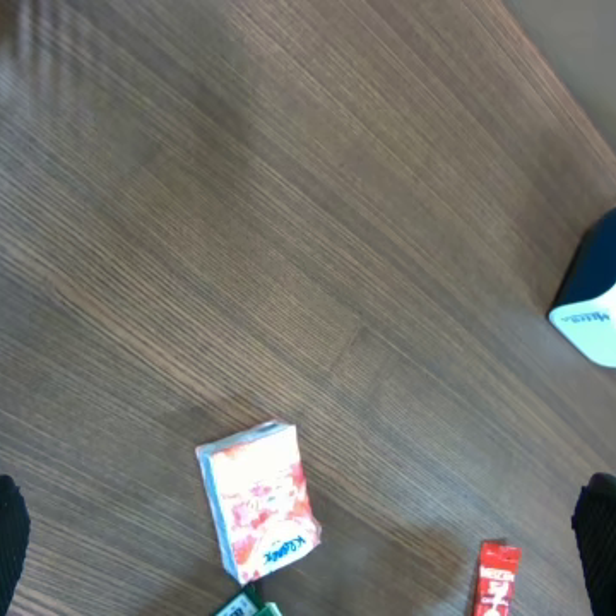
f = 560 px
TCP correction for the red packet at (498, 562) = Right: 14 cm / down: 28 cm
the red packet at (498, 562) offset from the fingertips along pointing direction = 21 cm
